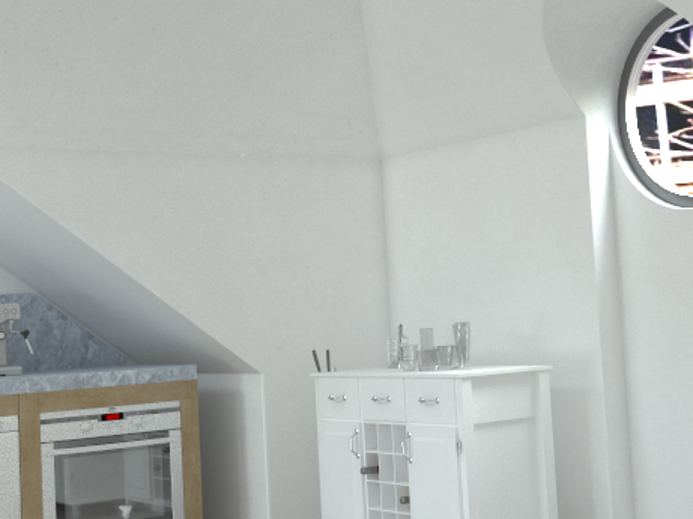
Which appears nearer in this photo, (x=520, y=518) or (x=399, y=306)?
(x=520, y=518)

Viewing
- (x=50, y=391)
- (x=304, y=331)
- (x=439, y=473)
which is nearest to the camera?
(x=439, y=473)

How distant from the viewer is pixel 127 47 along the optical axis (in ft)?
17.2

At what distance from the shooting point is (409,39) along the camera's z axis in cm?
545

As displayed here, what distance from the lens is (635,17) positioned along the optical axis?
16.7 ft

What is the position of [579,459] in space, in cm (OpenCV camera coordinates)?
(92, 79, 529)

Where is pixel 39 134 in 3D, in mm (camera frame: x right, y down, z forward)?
(-1227, -502, 5374)

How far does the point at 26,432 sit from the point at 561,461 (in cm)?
216

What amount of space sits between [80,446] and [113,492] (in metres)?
0.25

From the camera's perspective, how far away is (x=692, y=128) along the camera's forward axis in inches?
1613

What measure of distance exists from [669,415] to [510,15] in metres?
1.64

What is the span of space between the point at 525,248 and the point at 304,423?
4.29 feet

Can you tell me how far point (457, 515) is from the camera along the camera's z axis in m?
4.88

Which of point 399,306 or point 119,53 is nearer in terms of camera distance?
point 119,53

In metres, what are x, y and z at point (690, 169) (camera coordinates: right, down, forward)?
(10.72, -2.81, 41.03)

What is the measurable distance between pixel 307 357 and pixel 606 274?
4.93ft

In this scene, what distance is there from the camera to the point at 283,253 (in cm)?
601

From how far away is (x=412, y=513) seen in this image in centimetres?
510

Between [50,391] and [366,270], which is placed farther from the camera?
[366,270]

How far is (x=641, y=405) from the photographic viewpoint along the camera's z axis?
17.0ft

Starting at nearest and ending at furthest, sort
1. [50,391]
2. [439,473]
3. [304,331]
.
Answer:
1. [439,473]
2. [50,391]
3. [304,331]

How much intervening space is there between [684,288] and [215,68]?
2.08 metres

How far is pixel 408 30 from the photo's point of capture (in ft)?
17.7
